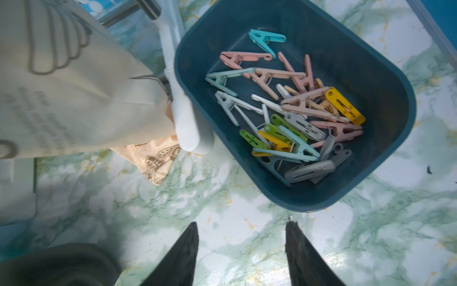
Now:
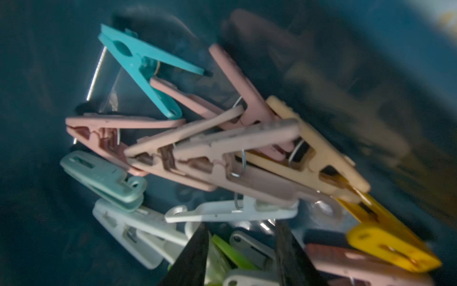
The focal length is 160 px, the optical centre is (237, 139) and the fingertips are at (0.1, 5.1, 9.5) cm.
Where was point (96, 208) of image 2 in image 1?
[218, 91]
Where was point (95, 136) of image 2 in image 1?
[234, 57]
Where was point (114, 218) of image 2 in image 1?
[225, 97]
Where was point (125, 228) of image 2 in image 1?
[231, 102]
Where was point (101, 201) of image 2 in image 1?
[220, 91]
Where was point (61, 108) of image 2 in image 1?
[220, 49]
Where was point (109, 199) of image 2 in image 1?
[224, 91]
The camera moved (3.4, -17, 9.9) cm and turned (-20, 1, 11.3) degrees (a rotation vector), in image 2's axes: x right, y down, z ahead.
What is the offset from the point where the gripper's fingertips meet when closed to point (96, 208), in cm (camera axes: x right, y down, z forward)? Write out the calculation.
Same point in image 1: (218, 91)
Lens distortion: small
Without the rotation = (218, 91) rotated by (20, -1, -11.3) degrees = (194, 26)
Parallax in y = 26 - 208 = -182 px
Pixels from centre = 26 - 139 = -113 px
Depth = (focal length · move down - pixels from centre · move ahead) / parallax = (160 · (-17) - (-113) · 9.9) / (-182) = (-2720 - (-1118.7)) / (-182) = -1601.3 / (-182) = 8.8 cm
Right of the camera ≈ -7.8 cm
Down from the camera ≈ 3.5 cm
Offset = (right, down, depth) - fingertips = (-7.8, 3.5, 8.8) - (0.1, 5.1, 9.5) = (-7.9, -1.6, -0.7) cm
If I closed now, would that point be between the fingertips? no
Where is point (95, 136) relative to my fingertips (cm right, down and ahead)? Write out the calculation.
Same point in image 1: (234, 57)
Lens distortion: small, but non-square pixels can throw off triangulation
Depth by eye ≈ 9.1 cm
Right of the camera = (x - centre x) · depth / focal length = (95 - 237) · 9.1 / 160 = -8.1 cm
Down from the camera = (y - centre y) · depth / focal length = (136 - 139) · 9.1 / 160 = -0.2 cm
Offset = (right, down, depth) - fingertips = (-8.1, -0.2, 9.1) - (0.1, 5.1, 9.5) = (-8.2, -5.3, -0.4) cm
If I closed now, would that point be between the fingertips? no
